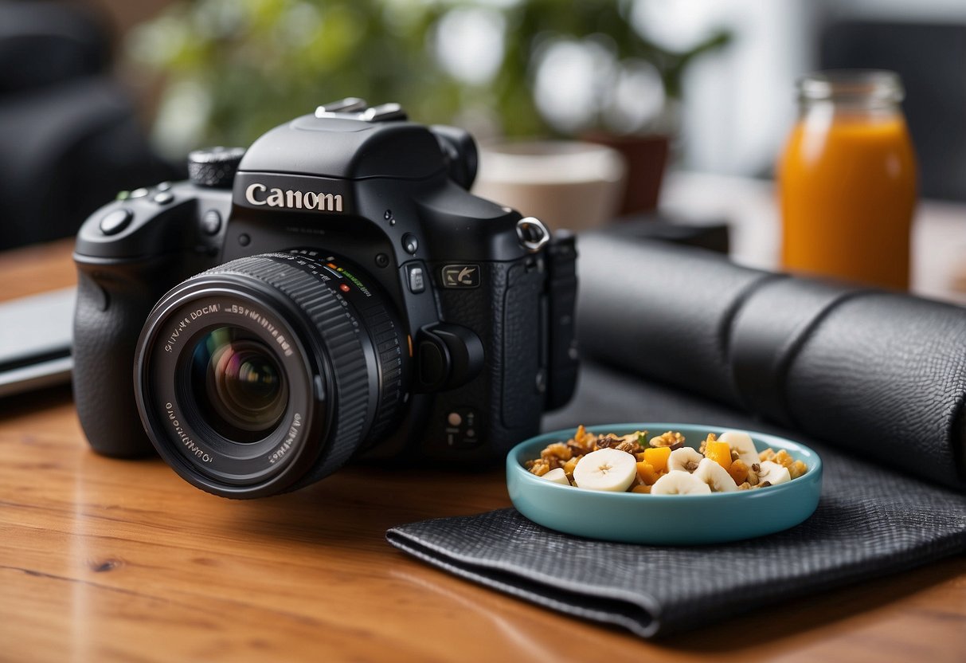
A gripper closing on the camera lens at pixel (270, 372) needs an opening of about 6.6 cm.
Physically, the teal bowl is about 8.2 cm in length.
The estimate for the length of the canon dslr camera is 14.9 cm.
Seen from the camera, the lens zoom ring at pixel (334, 344) lies at a depth of 47.8 cm.
The distance of the camera lens at pixel (270, 372) from the camera grip at pixel (111, 353) is about 7.2 cm.
The estimated depth of the camera lens at pixel (270, 372) from the camera is 50.0 cm.
